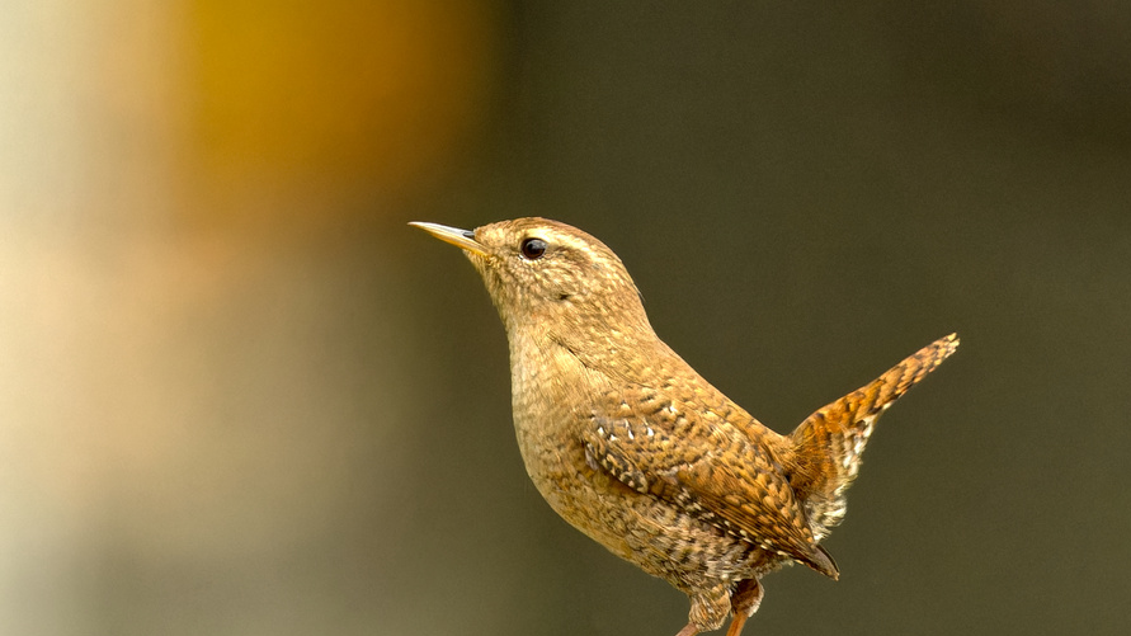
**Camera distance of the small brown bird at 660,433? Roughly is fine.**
About 15 in from the camera.

